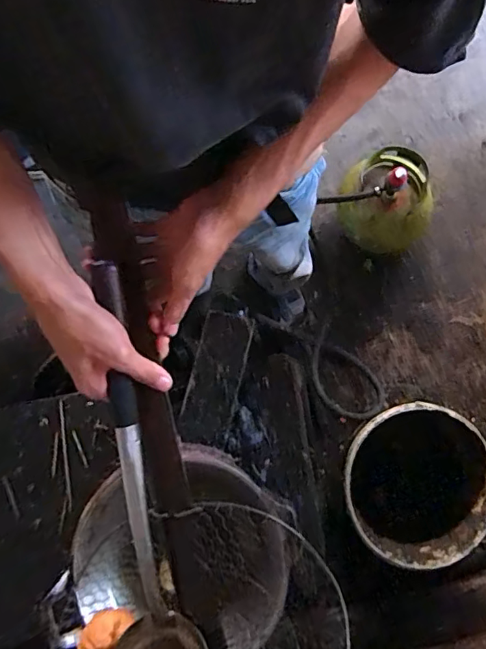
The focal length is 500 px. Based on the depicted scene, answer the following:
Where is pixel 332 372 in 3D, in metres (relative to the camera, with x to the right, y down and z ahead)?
(0.260, 0.129, 1.419)

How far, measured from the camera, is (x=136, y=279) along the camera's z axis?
20.20 inches

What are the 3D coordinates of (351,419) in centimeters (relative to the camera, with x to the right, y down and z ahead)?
(29.6, 24.8, 135.5)

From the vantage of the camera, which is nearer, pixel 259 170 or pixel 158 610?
pixel 259 170

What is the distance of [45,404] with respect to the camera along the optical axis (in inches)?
40.45

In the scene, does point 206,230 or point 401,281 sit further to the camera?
point 401,281

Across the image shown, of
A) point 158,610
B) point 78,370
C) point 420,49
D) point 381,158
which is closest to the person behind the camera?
point 420,49

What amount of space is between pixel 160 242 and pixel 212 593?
1.191ft

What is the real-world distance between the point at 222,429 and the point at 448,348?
2.730ft

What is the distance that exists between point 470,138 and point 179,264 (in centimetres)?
136.1

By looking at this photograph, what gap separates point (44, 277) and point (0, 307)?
1255 millimetres

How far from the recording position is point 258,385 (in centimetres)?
95.6

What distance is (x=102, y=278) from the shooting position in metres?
0.482

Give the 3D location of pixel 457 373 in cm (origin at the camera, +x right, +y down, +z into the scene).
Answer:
(62.2, 13.9, 140.1)

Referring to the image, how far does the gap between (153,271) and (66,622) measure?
523mm

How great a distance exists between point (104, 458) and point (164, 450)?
1.663 ft

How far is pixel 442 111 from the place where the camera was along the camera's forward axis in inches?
57.82

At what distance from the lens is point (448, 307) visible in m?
1.430

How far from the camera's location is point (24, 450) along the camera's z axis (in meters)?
1.018

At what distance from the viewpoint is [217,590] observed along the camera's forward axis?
0.572m

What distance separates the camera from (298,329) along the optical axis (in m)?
1.436

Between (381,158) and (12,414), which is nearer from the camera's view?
(12,414)

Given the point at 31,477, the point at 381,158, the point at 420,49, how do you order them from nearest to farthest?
the point at 420,49
the point at 31,477
the point at 381,158
